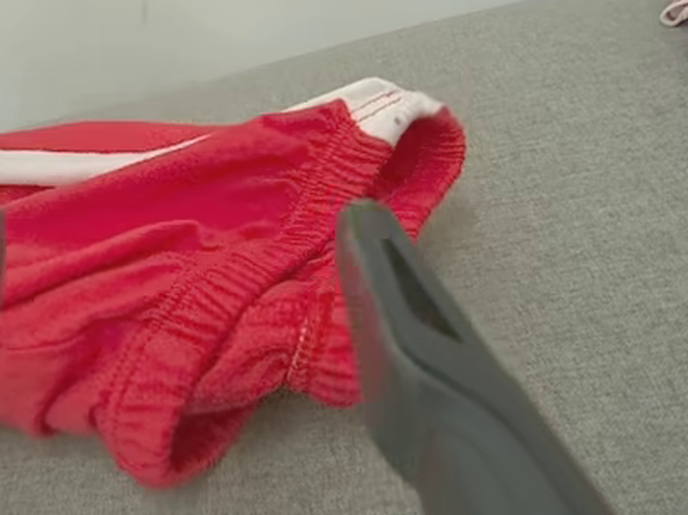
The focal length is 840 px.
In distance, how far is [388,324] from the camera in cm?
9.1

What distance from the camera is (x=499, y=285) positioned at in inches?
9.91

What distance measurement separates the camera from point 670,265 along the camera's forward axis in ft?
0.81

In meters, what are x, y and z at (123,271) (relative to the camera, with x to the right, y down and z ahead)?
(-0.060, 0.004, 0.226)

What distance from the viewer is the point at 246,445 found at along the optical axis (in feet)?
0.73

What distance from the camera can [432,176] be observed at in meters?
0.24

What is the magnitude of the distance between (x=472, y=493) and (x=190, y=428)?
0.495ft

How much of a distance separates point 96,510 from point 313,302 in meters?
0.08

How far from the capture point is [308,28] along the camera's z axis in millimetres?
594

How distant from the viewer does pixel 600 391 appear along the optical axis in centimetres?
21.9

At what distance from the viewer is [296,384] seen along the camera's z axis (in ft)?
0.68

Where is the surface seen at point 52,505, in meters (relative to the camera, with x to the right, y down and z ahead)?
(-0.076, 0.065, 0.219)

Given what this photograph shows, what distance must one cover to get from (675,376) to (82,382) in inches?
5.64

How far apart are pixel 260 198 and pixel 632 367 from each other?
0.10 metres

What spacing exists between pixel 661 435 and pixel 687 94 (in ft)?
0.50

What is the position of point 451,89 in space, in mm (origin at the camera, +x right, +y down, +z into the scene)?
(43, -69, 350)

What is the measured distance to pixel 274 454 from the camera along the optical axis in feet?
0.72
